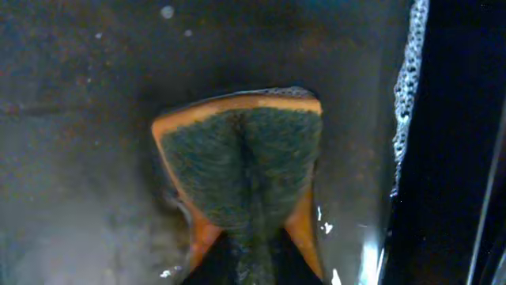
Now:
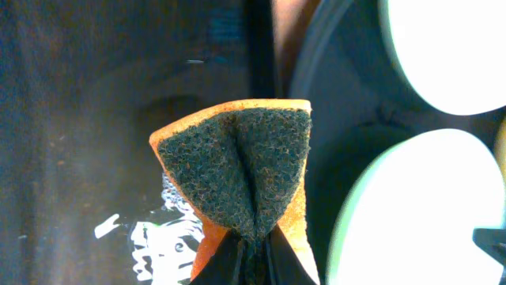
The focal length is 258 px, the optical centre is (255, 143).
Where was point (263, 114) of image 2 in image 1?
moved
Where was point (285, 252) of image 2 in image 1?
on the gripper
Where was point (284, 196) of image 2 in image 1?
moved
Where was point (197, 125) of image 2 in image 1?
moved
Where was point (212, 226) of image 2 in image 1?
moved
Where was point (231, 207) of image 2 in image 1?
moved
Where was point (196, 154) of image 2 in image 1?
moved
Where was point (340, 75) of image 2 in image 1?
out of view
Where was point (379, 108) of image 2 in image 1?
out of view
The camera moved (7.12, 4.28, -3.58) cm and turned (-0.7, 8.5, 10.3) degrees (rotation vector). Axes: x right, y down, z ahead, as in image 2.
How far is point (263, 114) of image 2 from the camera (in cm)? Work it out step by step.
Match in image 1: it moved, so can't triangulate
Depth ≈ 8.0 cm
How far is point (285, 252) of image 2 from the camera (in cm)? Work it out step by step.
Match in image 1: it moves with the camera, so can't triangulate
Depth ≈ 6.9 cm
